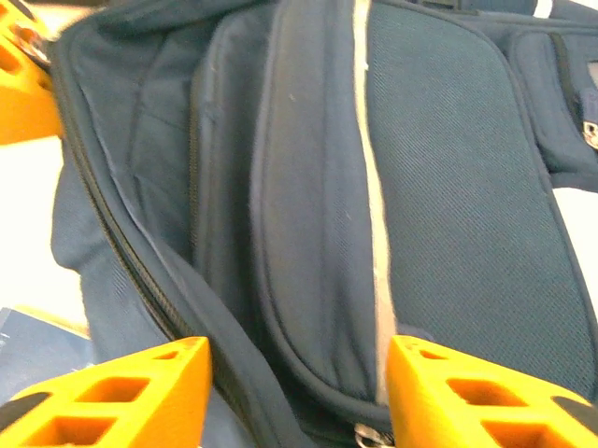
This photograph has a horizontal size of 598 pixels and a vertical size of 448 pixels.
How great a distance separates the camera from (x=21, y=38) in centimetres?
13.4

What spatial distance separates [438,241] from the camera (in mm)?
177

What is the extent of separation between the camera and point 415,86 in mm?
214

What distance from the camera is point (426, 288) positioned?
16.9 centimetres

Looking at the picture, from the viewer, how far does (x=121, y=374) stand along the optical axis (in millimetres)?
72

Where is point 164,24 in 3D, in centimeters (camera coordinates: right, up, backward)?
(-6.1, 9.2, -17.0)

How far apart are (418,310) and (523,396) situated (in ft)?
0.338

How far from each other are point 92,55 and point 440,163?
167 millimetres

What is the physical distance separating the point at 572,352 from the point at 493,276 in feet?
0.142

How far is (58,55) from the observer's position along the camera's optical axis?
0.127 metres

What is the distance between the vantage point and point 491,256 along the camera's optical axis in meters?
0.175

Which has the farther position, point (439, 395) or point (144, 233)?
point (144, 233)

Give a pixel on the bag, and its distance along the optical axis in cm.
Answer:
[448, 187], 18.9 cm

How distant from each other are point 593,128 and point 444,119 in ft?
0.327

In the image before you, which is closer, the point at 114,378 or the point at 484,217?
the point at 114,378

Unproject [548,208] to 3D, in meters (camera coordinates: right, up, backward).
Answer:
(0.131, 0.007, -0.189)

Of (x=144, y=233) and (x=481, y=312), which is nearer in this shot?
(x=144, y=233)

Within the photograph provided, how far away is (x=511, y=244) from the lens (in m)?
0.178
